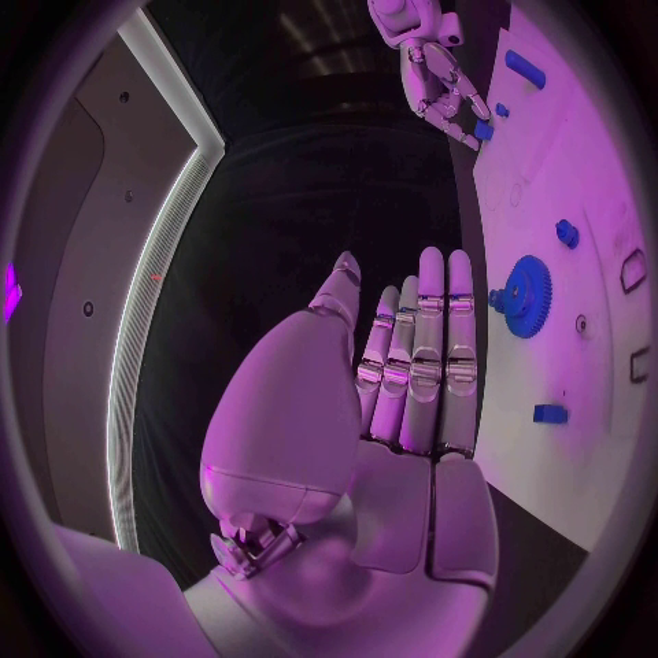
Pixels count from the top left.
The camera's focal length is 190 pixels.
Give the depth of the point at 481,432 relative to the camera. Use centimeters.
16.4 cm
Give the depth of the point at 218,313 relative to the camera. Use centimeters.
73.8 cm
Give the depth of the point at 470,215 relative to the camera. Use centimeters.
24.4 cm
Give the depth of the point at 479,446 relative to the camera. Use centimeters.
16.2 cm
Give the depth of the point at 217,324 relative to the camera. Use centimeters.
72.8 cm
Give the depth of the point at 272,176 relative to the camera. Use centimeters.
83.8 cm
